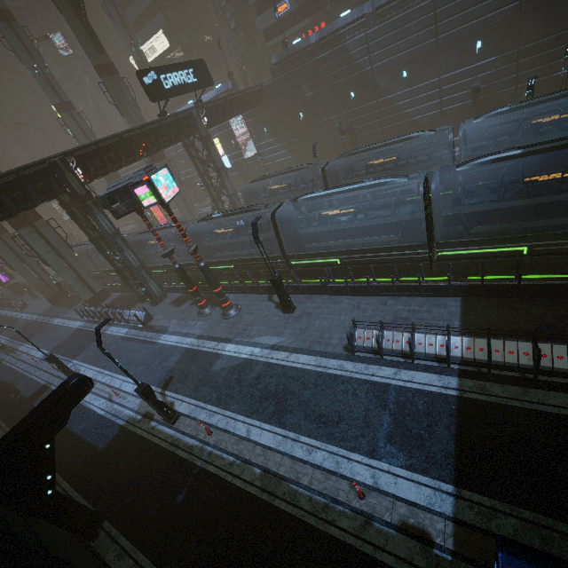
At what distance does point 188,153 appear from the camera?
29.6m

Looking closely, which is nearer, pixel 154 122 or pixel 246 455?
pixel 246 455

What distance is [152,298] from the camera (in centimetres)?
2358

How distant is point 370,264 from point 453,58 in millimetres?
25313

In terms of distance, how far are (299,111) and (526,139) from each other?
27030 mm

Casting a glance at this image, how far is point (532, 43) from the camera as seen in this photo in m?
23.8

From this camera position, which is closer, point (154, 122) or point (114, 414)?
point (114, 414)

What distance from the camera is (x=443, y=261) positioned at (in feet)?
45.0

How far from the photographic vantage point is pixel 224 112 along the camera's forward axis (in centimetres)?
2983

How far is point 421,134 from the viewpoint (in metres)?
17.4

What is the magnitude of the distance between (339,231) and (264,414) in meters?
11.7

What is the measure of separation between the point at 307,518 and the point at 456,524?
3.94 m

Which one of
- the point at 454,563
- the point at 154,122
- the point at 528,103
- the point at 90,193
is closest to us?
the point at 454,563

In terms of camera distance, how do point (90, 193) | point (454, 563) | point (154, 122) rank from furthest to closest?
point (154, 122)
point (90, 193)
point (454, 563)

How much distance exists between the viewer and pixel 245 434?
11.3m

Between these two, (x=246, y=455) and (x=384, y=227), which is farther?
(x=384, y=227)

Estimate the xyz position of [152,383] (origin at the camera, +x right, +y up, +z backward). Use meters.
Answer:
(-7.39, -5.60, -15.93)

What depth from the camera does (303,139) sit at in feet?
122

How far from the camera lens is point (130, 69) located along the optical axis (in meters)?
70.4

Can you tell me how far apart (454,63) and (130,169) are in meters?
54.3

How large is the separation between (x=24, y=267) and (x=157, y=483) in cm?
3379

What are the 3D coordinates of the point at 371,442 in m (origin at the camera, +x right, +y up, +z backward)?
(2.88, -5.23, -9.37)

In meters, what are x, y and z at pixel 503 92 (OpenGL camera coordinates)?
(20.40, 17.76, -26.38)
